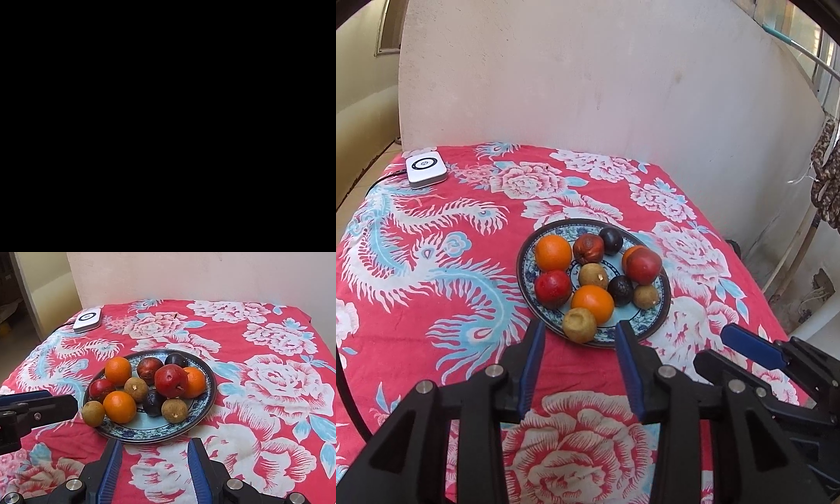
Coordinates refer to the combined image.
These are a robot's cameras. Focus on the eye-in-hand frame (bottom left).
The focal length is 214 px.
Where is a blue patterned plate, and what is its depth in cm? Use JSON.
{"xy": [207, 398], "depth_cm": 21.3}
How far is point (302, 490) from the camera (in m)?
0.131
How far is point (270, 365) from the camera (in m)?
0.257
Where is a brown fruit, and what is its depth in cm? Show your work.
Position in the image: (93, 413)
Opposite edges: (93, 401), (93, 427)
Size in the image = 427 - 401 = 26 px
Real size ~ 2.4 cm
Depth = focal length * real size / size in the image = 214 * 2.4 / 26 = 19.8 cm
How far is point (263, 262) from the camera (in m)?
0.356
